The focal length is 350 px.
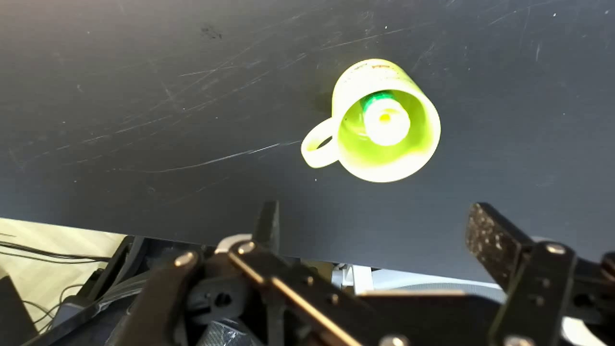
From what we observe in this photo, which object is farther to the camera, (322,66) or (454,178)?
(454,178)

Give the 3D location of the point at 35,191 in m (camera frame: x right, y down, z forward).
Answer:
(-0.344, 0.020, 0.443)

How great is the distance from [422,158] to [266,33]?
0.614 feet

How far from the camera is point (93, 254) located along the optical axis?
5.219 ft

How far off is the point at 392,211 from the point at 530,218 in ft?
0.549

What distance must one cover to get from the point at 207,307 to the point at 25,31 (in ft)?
1.267

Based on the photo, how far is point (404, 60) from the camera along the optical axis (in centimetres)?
34.5

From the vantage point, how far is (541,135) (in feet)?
1.240

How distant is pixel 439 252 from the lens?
464 mm

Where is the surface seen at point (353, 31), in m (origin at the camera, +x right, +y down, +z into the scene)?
(0.042, -0.135, 0.334)

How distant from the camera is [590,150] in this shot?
384mm

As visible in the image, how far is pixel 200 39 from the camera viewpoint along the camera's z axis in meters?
0.343

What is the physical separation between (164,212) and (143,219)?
33 millimetres

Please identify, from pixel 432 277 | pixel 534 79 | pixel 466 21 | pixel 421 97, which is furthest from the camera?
pixel 432 277

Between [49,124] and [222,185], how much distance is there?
0.661 ft

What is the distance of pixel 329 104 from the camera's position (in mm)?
370

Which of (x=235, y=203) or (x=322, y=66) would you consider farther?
(x=235, y=203)

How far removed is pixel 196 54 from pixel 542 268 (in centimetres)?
34.0

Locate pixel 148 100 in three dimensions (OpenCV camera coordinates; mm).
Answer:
(-172, -79, 376)

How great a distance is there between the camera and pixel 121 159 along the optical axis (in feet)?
1.357

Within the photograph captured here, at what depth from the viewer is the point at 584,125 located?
1.216 ft

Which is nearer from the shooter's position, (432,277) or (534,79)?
(534,79)

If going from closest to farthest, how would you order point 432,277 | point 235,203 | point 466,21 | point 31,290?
point 466,21 < point 235,203 < point 432,277 < point 31,290
